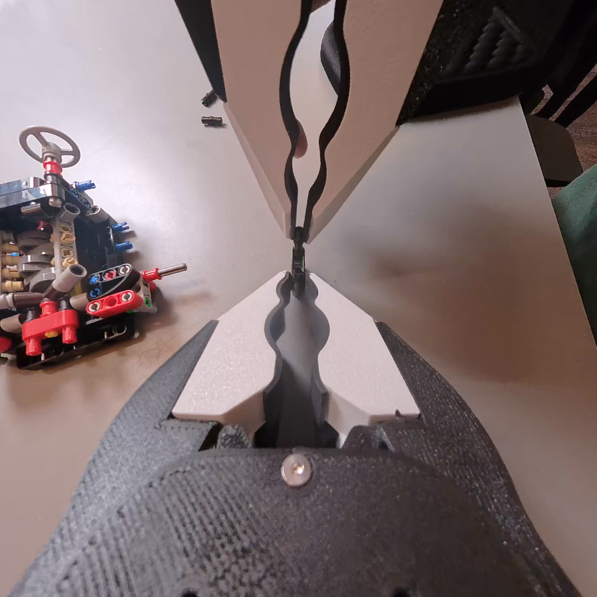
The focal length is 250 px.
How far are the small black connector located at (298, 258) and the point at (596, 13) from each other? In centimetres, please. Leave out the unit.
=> 79
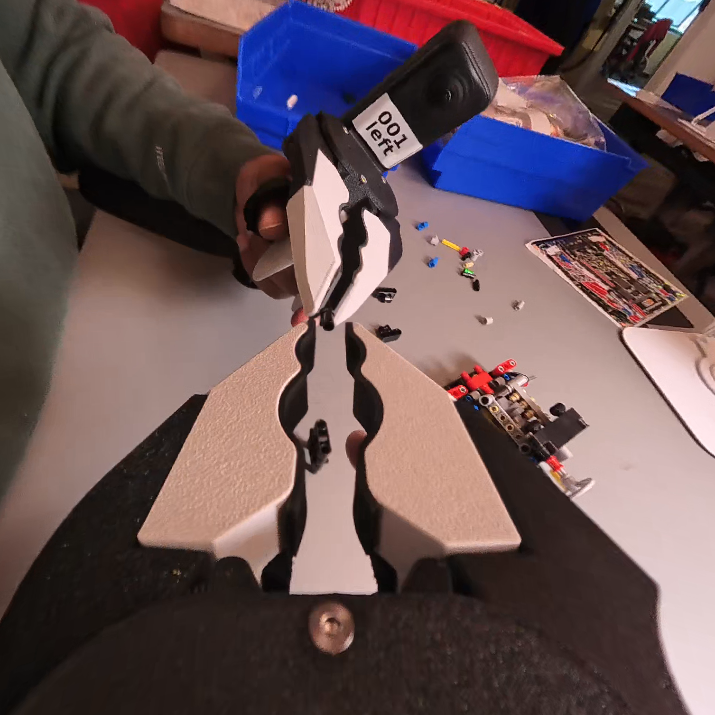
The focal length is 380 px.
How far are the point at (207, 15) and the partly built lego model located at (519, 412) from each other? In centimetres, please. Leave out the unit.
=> 76
